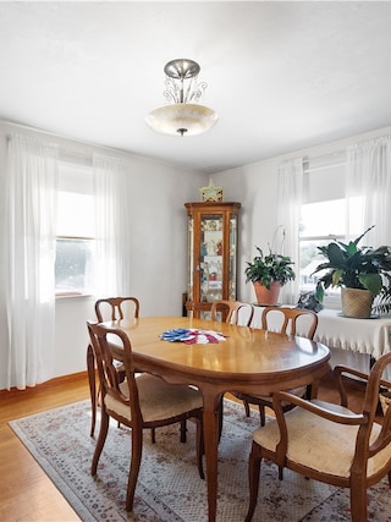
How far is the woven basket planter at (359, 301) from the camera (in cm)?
292.8
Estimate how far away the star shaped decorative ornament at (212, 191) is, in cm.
432.8
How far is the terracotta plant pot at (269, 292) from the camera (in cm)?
356.8
